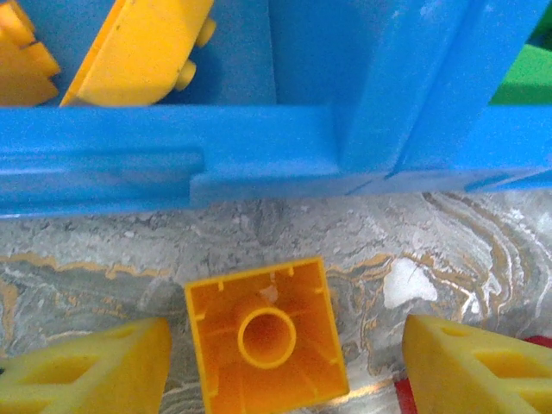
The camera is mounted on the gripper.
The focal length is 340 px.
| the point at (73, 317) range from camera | 10.6 centimetres |
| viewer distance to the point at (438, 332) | 7.6 centimetres |
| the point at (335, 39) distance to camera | 6.6 centimetres |
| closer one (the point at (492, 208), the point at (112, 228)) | The point at (112, 228) |
